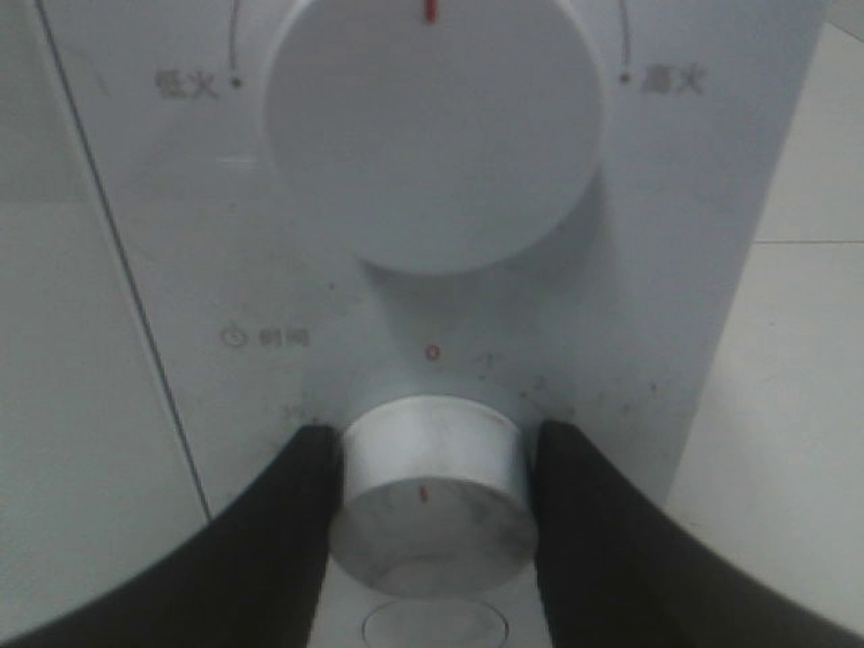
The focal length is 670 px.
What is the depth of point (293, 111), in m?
0.070
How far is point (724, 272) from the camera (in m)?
0.101
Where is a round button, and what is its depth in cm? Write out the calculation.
Pixel: (434, 141)
Edges: (263, 137), (598, 137)
Size in the image = 598 − 263 = 335 px
True size ≈ 3.6 cm
Depth = focal length × true size ÷ size in the image = 670 × 3.6 ÷ 335 = 7.2 cm
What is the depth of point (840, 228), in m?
0.415
